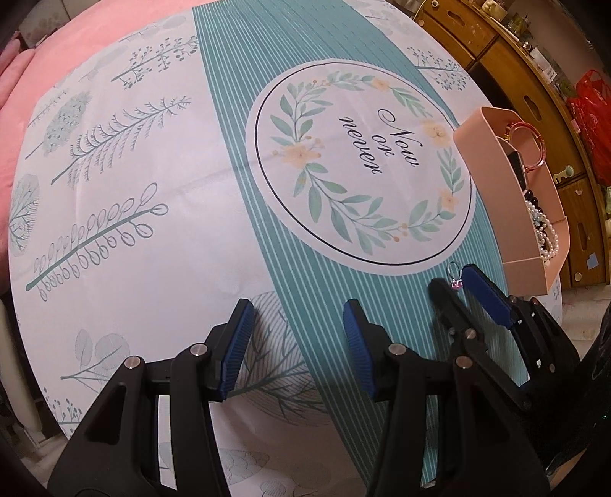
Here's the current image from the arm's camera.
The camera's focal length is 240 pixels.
Query: how far away is pixel (x=364, y=255) from the camera in this shot
A. 11 in
B. 6 in
C. 20 in
Result: B.
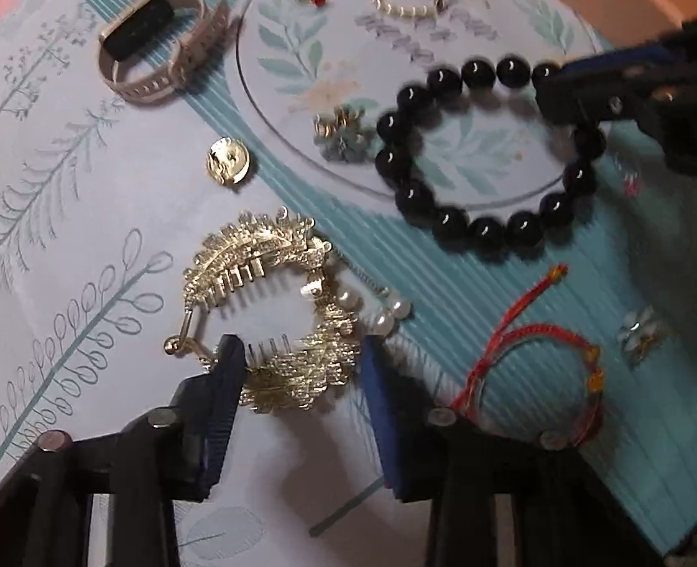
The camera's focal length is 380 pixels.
Query: how far away is pixel (x=532, y=381) from the camera in this shot
A. 12 in
B. 6 in
Result: B.
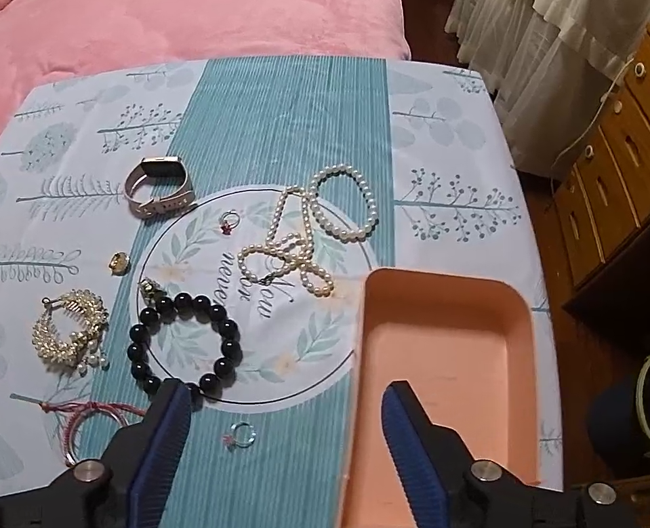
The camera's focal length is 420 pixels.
Query: how far away is pixel (x=564, y=224) from the camera in this shot
A. 24 in
B. 43 in
Result: B.
